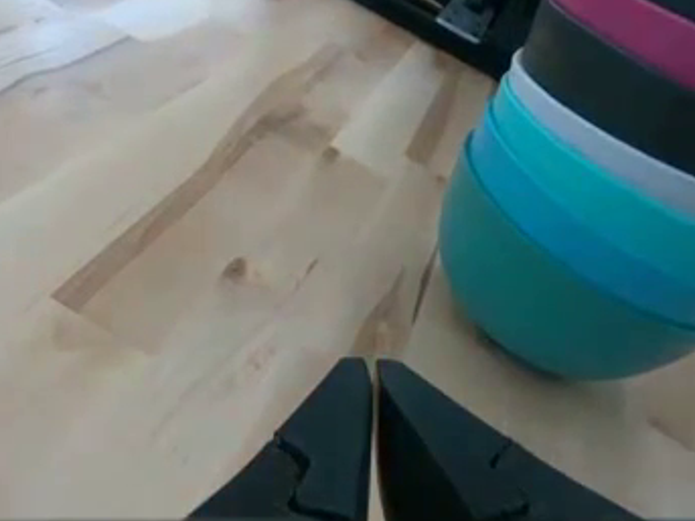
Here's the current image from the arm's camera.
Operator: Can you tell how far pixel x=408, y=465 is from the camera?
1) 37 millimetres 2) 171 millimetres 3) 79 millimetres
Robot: 3
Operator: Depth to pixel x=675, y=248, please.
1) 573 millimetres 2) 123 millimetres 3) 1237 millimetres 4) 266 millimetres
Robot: 4
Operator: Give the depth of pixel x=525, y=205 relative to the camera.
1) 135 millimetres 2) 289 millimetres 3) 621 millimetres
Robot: 2
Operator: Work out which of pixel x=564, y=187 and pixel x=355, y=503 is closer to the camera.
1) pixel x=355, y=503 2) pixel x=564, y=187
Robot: 1
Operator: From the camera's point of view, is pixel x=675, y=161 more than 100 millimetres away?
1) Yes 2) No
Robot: 1
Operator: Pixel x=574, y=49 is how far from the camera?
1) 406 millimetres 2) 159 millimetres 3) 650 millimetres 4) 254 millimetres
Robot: 4
